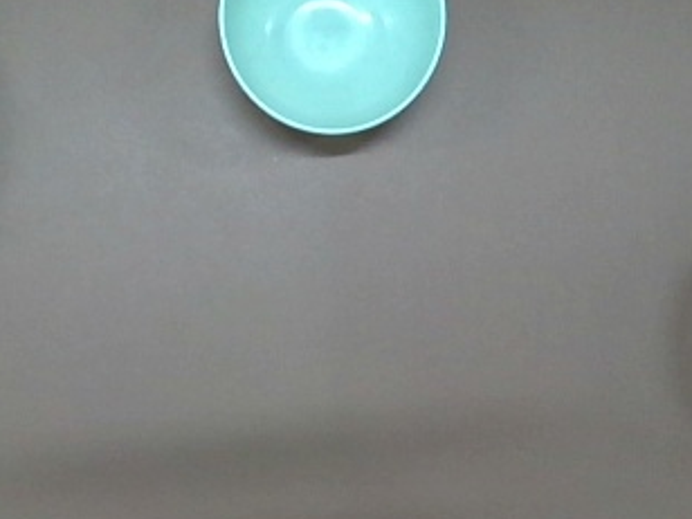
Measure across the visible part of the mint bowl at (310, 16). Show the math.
Real size: about 13.9 cm
Edge pixels: (219, 16), (445, 16)
Size in the image = 445 - 219 = 226 px
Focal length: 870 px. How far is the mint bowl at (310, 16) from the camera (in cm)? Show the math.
Depth = focal length * real size / size in the image = 870 * 13.9 / 226 = 53.5 cm
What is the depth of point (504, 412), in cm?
59.8
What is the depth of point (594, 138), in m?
0.576
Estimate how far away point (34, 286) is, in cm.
58.3
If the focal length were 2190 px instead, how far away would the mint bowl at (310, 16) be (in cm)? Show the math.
Depth = focal length * real size / size in the image = 2190 * 13.9 / 226 = 134.7 cm
